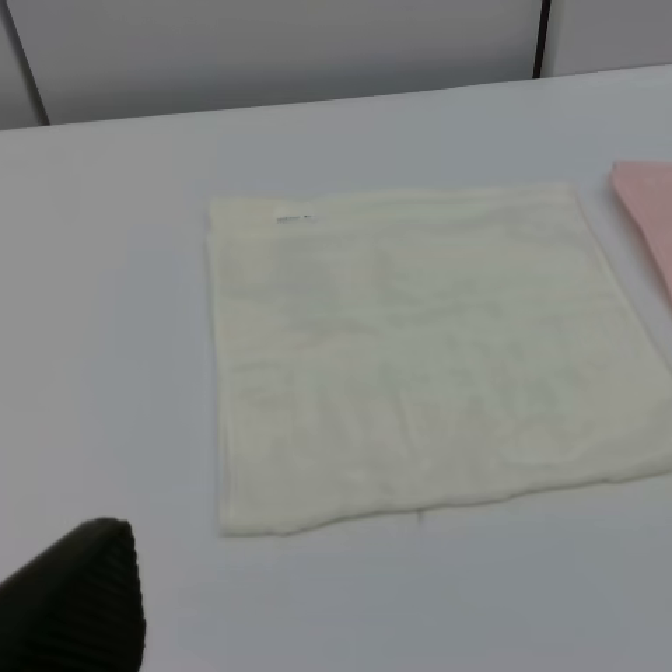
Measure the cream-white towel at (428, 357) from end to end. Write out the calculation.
True size ~ 25.1 cm
Edge pixels: (217, 368), (654, 347)
Size in the image = sqrt((654 - 217)**2 + (368 - 347)**2) = 438 px
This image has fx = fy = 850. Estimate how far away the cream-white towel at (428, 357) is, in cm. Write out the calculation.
Depth = focal length * true size / size in the image = 850 * 25.1 / 438 = 48.7 cm
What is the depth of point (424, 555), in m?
0.40
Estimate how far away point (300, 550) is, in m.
0.40
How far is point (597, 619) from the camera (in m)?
0.39
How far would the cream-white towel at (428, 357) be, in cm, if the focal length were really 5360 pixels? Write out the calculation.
Depth = focal length * true size / size in the image = 5360 * 25.1 / 438 = 307.2 cm
